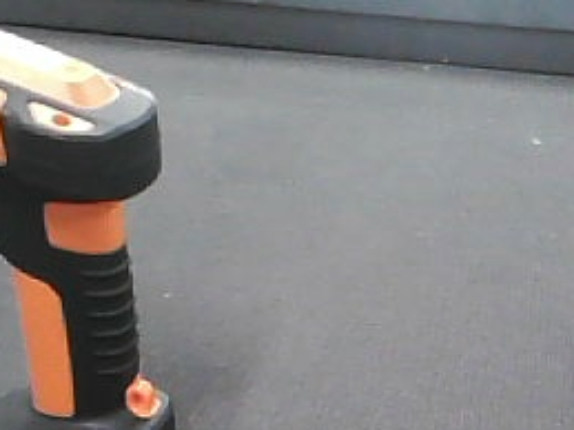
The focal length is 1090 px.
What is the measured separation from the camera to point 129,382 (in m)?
0.45

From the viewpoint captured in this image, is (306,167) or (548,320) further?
(306,167)

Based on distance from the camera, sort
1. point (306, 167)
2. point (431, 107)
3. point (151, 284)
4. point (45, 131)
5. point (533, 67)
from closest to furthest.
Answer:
1. point (45, 131)
2. point (151, 284)
3. point (306, 167)
4. point (431, 107)
5. point (533, 67)

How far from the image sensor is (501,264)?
636 millimetres

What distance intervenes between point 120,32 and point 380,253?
1.669 ft

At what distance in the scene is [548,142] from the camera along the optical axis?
2.681 ft

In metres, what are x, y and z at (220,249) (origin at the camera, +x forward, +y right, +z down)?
(0.663, -0.039, 0.021)

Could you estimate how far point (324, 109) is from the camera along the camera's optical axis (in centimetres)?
88.6

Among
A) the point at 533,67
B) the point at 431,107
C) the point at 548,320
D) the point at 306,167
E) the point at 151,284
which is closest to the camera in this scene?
the point at 548,320

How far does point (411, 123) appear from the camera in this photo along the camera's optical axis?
85.9 centimetres

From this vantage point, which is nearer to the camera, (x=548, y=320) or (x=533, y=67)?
(x=548, y=320)

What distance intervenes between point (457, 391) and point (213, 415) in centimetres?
11.5

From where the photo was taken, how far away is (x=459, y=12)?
0.98 metres

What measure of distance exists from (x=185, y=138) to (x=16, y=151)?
445mm

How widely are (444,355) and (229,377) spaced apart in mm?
107

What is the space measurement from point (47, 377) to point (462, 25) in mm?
635

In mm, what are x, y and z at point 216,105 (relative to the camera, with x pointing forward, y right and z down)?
(897, -55, -86)

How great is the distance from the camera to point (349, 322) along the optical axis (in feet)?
1.91

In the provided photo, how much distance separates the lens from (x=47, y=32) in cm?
107.9

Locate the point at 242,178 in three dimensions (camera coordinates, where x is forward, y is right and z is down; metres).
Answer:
(0.762, -0.030, -0.024)

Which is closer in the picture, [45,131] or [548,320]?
[45,131]

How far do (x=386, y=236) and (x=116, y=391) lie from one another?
269 mm

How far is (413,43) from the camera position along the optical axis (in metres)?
1.00
